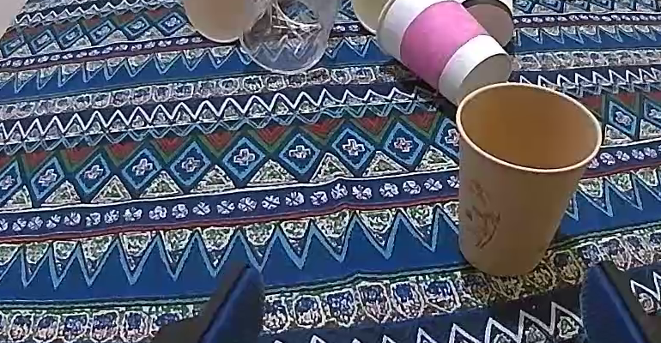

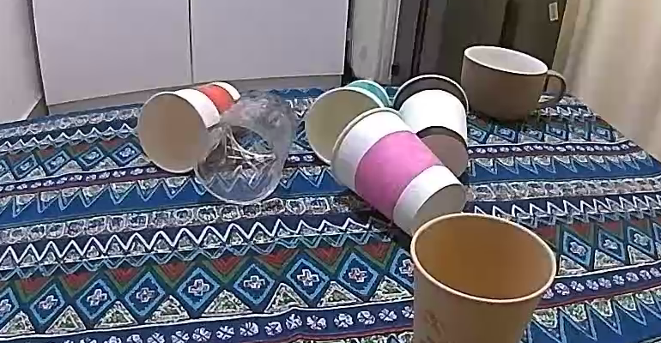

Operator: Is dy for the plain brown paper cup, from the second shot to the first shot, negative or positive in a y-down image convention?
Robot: negative
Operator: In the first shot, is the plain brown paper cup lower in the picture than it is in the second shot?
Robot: no
